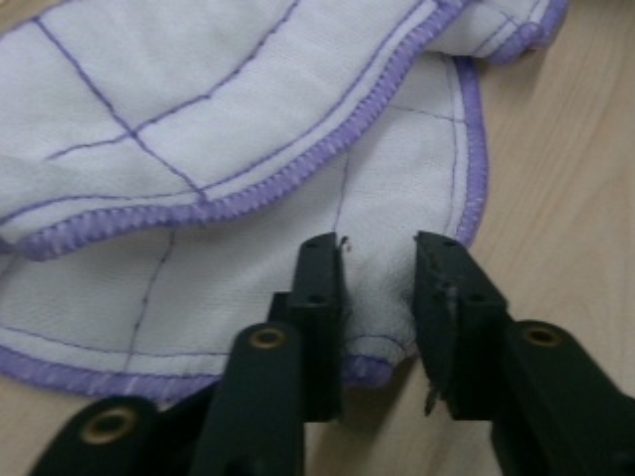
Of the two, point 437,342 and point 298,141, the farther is point 298,141.
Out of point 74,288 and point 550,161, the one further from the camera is point 550,161.
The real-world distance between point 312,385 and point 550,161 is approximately 108 mm.
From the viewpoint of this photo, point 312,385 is 73 mm away.
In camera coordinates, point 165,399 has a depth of 89 mm.
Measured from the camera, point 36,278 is 101 mm away.
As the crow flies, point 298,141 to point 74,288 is 67 mm.
